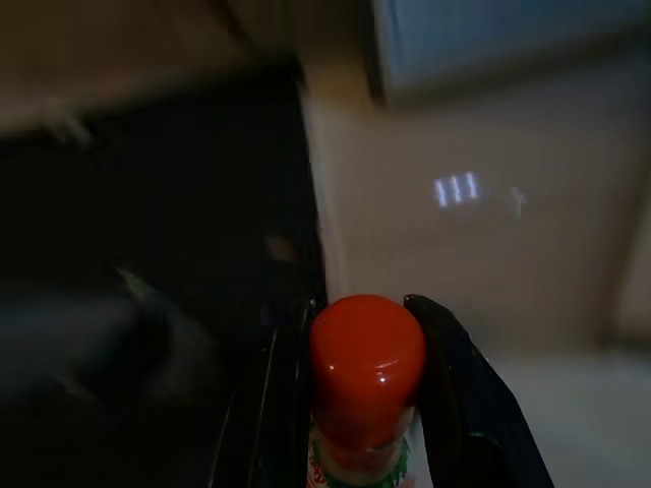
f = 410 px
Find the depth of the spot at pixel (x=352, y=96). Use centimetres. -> About 79.3 cm from the camera.
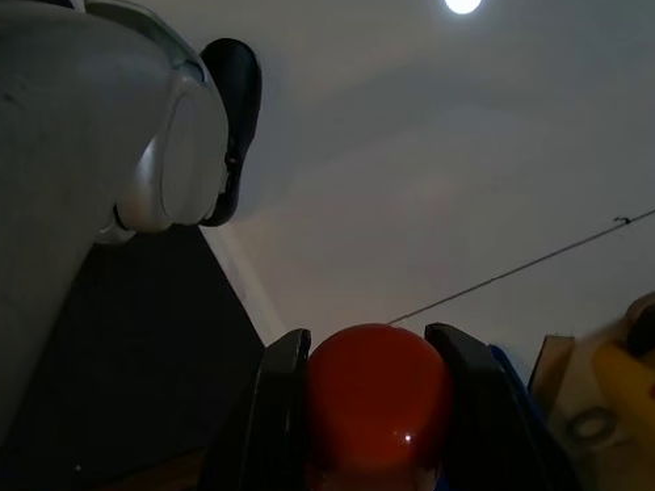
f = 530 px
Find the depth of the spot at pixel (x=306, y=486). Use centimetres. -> About 9.3 cm from the camera.
